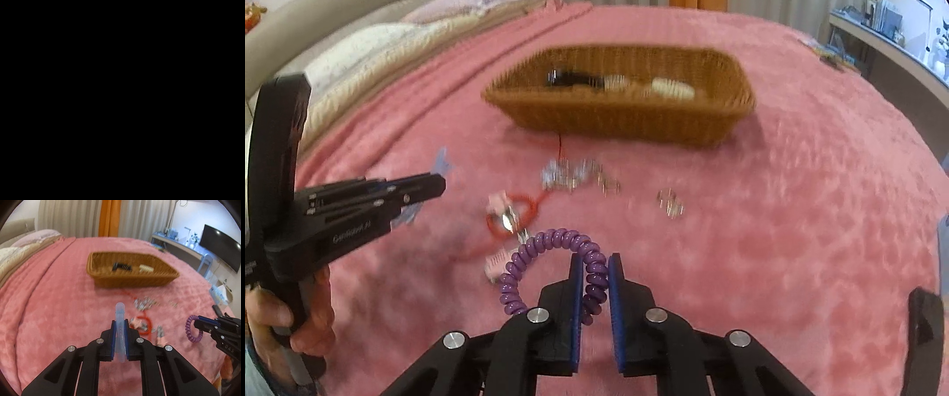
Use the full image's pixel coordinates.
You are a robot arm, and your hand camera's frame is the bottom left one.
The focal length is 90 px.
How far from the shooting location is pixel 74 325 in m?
0.157

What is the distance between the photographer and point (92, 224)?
1302 millimetres

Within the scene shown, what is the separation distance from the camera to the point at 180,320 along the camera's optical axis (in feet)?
0.636

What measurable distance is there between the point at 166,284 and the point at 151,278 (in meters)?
0.102

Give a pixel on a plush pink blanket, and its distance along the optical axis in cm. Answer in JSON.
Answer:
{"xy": [44, 305], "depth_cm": 17.3}

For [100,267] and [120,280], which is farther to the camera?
[100,267]

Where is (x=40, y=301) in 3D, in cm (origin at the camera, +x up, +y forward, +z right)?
(-0.3, 17.9, -21.3)

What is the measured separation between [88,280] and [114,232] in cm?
186.7

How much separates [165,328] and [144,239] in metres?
2.258

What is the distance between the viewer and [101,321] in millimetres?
173

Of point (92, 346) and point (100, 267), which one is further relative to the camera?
point (100, 267)

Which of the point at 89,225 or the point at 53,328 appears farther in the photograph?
the point at 89,225

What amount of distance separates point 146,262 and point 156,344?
338mm

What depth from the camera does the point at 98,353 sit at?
6.5cm

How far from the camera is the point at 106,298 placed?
220 millimetres

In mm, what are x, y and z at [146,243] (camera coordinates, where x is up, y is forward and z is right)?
(779, 1076, 353)

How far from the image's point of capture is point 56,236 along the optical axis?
0.728m

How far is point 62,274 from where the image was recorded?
27.8cm

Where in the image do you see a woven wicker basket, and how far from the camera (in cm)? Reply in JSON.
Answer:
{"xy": [135, 279], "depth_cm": 23.2}

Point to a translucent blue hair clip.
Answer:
(119,314)
